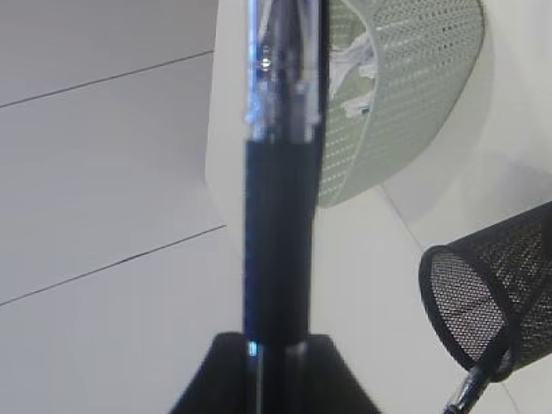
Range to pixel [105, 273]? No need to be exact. approximately 45 in
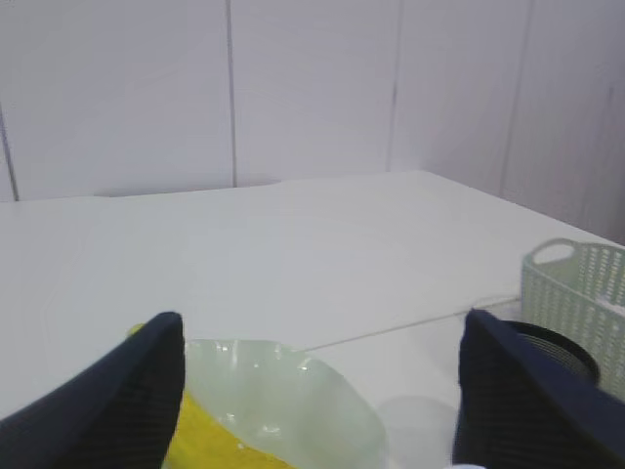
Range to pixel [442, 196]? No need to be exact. approximately 40 in
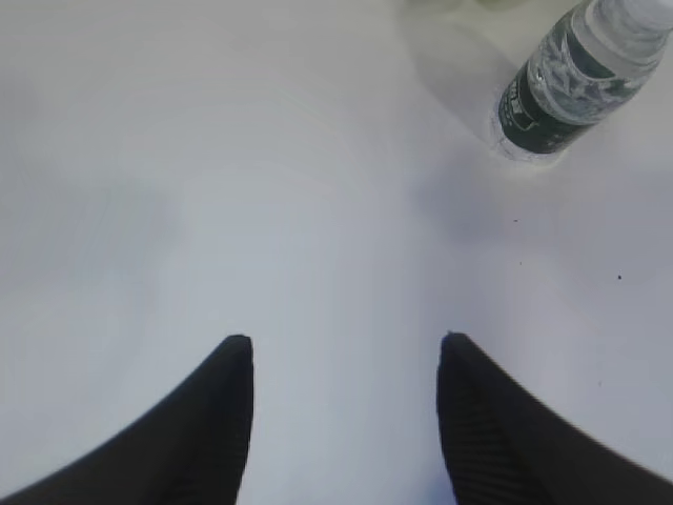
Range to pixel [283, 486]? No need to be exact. approximately 14 in
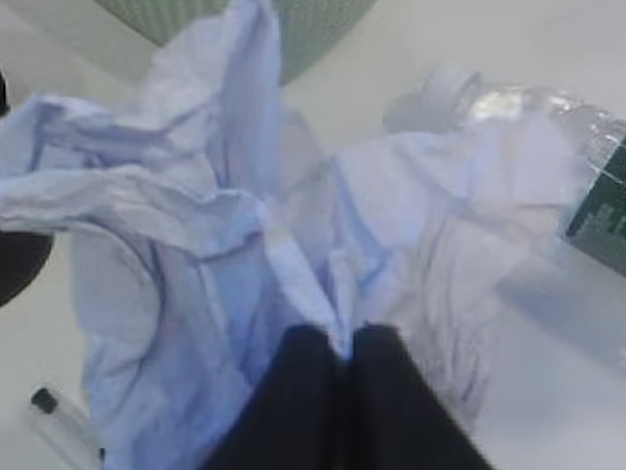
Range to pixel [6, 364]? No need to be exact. approximately 16 in
